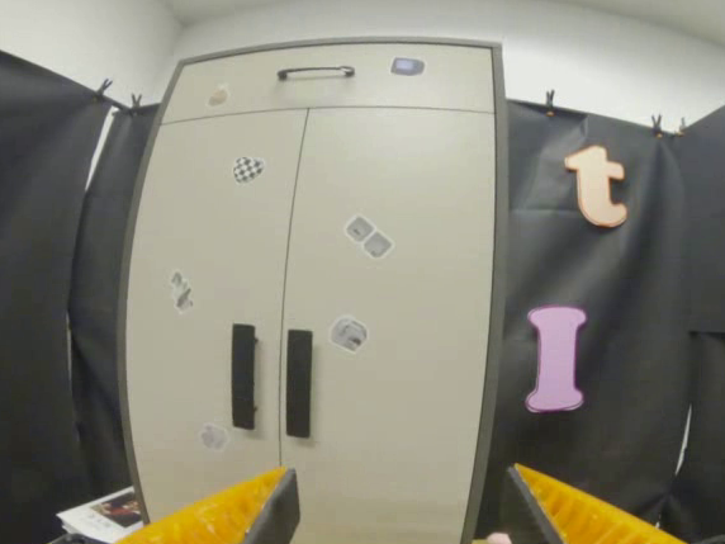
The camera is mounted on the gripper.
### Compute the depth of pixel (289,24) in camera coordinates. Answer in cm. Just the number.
134.5

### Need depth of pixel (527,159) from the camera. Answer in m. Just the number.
1.081

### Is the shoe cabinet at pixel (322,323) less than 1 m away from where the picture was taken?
Yes.

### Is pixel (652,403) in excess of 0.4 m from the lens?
Yes.

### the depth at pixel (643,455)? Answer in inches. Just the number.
34.2

